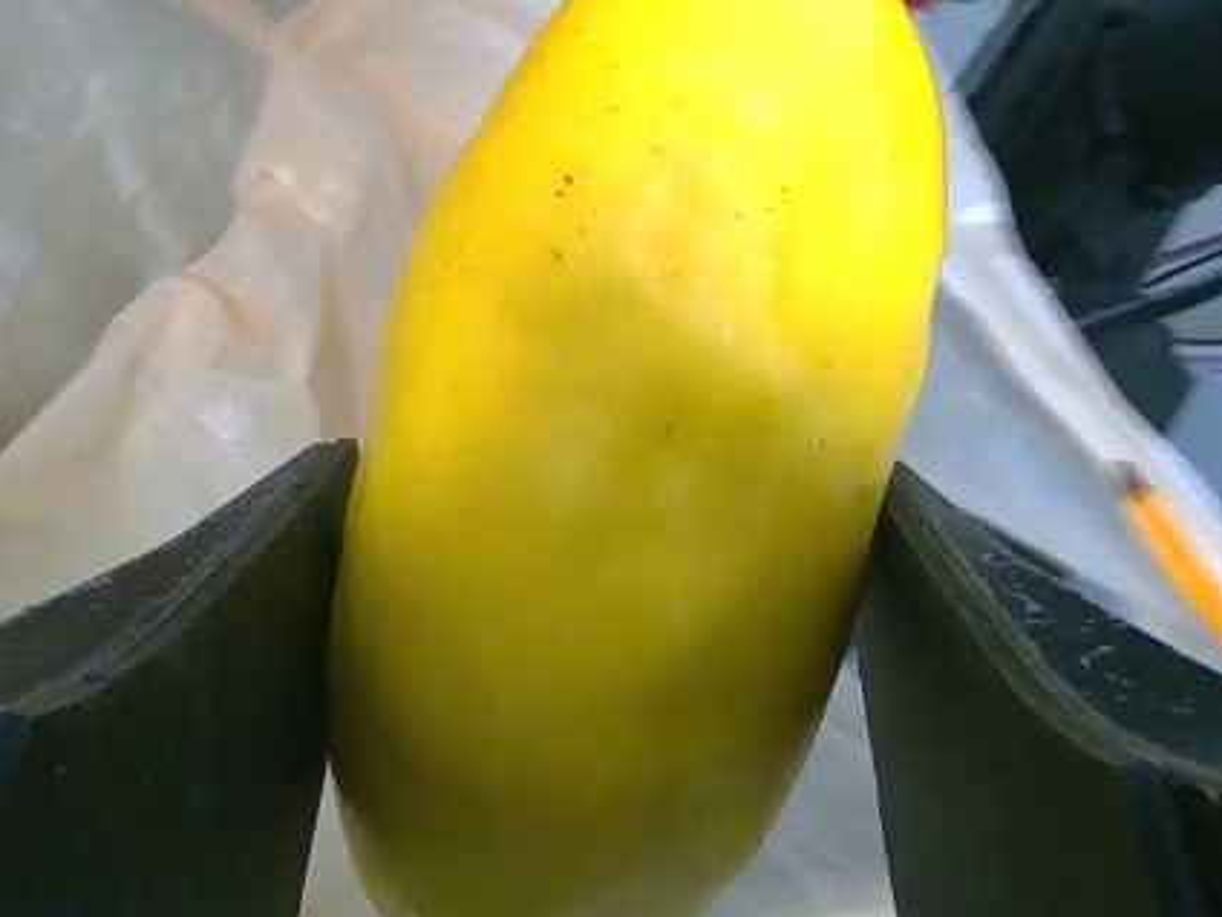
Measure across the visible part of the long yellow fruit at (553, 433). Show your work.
True size ≈ 4.8 cm
Opposite edges: (379, 383), (871, 526)
Size in the image = sqrt((871 - 379)^2 + (526 - 383)^2) = 512 px
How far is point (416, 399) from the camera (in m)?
0.112
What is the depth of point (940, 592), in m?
0.104
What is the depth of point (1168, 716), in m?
0.073
